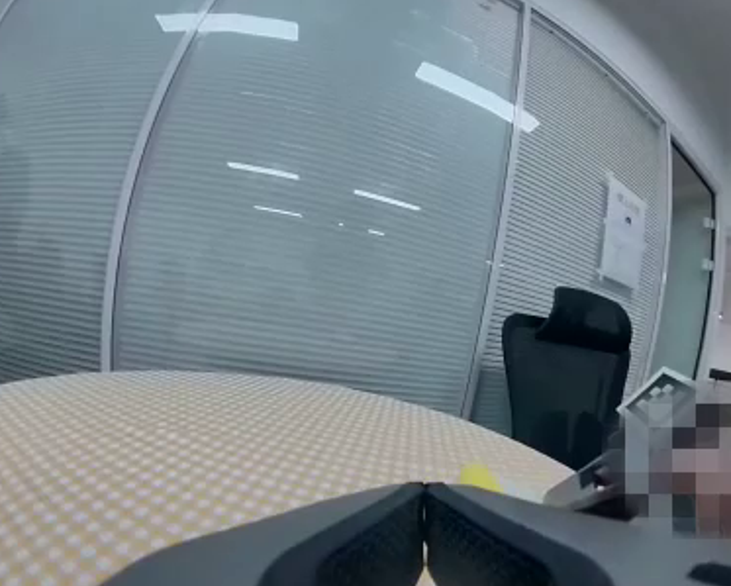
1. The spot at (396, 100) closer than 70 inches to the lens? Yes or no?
yes
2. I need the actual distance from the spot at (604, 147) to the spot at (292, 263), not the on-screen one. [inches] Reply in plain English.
A straight line from the spot at (604, 147) to the spot at (292, 263) would be 54 inches long.
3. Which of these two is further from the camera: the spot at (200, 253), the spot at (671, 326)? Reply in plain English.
Of the spot at (200, 253) and the spot at (671, 326), the camera is farther from the spot at (671, 326).
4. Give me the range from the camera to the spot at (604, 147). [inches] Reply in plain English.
In camera coordinates, the spot at (604, 147) has a depth of 40 inches.
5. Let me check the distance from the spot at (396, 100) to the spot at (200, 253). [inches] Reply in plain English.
The 3D distance between the spot at (396, 100) and the spot at (200, 253) comes to 27 inches.
